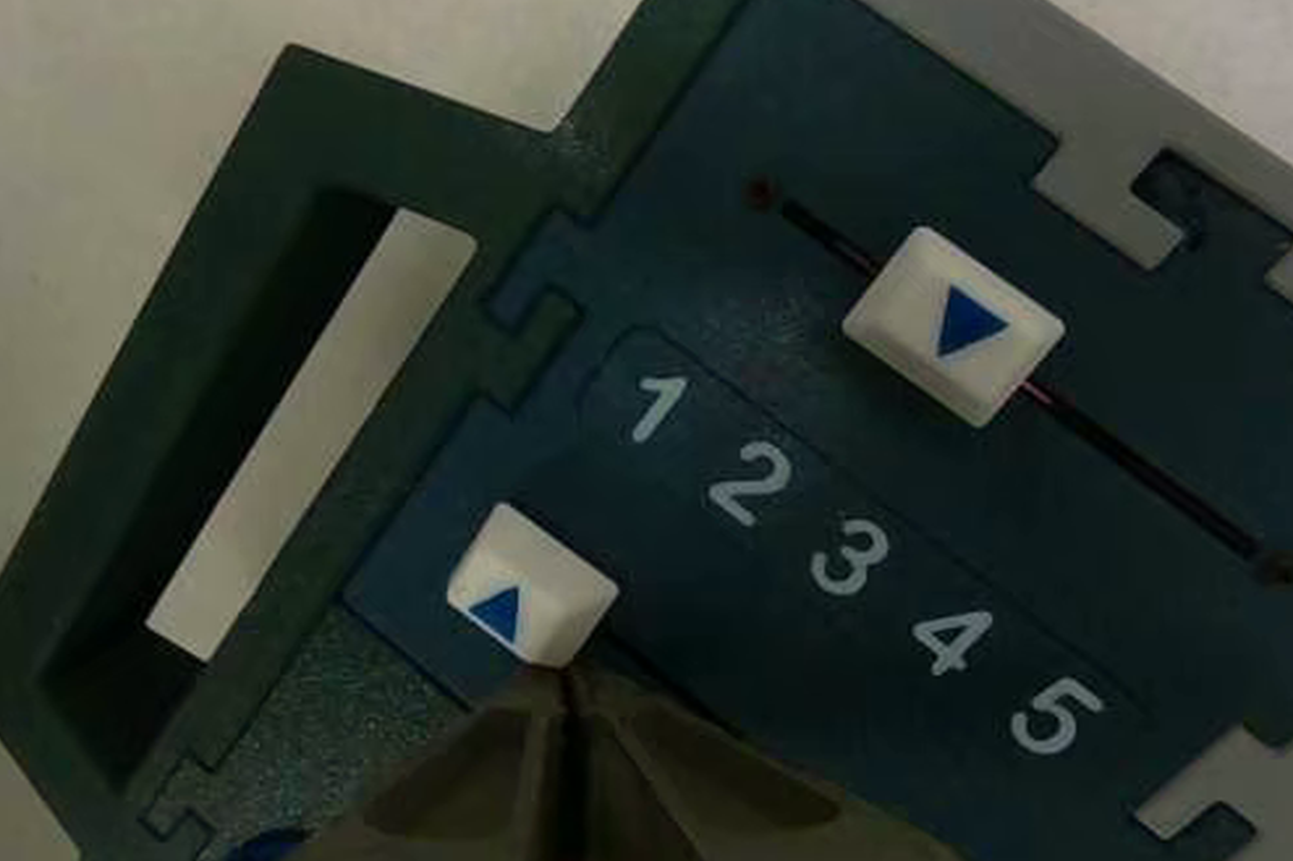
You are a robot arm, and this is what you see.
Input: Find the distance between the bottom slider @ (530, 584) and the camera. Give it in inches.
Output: 5.5 in from the camera.
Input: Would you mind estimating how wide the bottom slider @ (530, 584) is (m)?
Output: My estimate is 0.019 m.
